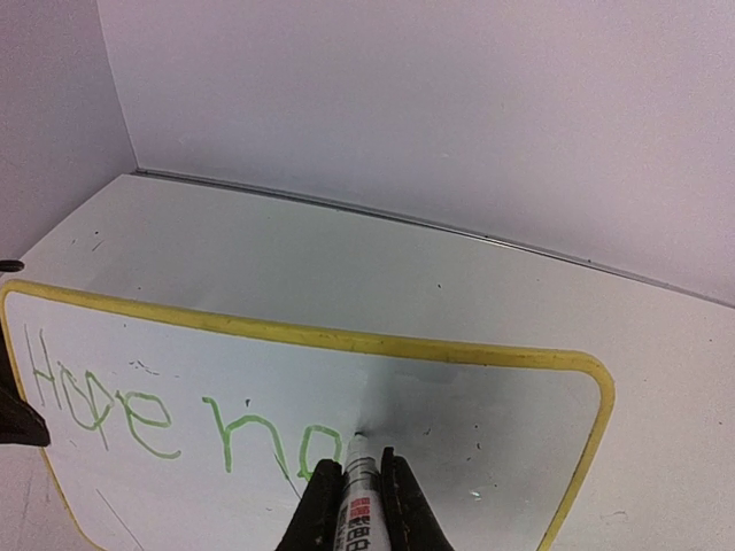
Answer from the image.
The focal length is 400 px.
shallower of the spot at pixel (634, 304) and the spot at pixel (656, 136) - the spot at pixel (656, 136)
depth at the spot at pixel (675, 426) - 28.7 centimetres
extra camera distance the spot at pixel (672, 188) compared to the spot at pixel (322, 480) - 30.0 centimetres
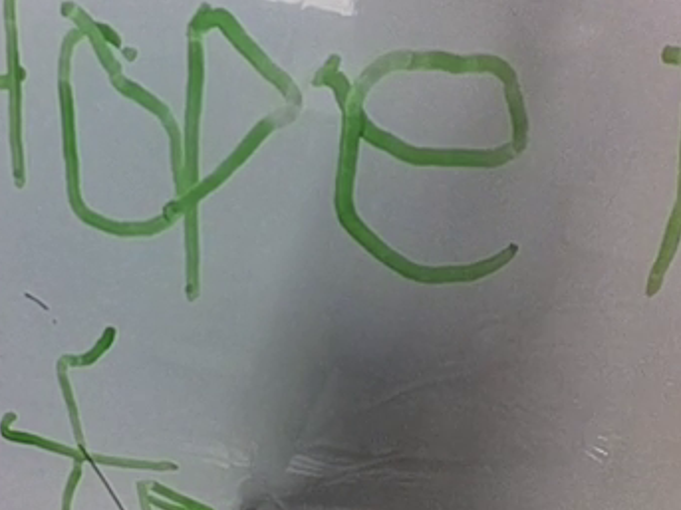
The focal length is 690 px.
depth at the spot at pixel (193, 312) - 12.5 centimetres
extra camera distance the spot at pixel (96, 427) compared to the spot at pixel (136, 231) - 2.0 centimetres
